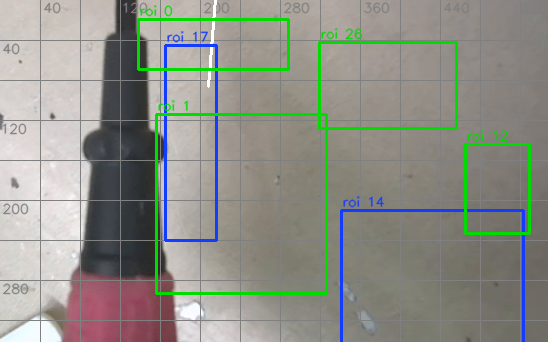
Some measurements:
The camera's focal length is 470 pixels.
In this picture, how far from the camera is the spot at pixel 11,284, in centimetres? 15.3 cm
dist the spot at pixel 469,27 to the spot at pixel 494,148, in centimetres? 3.1 cm
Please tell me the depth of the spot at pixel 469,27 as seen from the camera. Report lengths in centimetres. 14.7 cm
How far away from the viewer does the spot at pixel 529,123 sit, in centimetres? 15.2 cm
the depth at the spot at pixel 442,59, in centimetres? 14.8 cm
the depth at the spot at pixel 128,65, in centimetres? 8.7 cm
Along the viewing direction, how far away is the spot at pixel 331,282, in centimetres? 15.6 cm
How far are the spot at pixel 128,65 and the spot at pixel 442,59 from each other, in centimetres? 9.4 cm
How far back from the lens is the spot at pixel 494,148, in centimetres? 15.2 cm
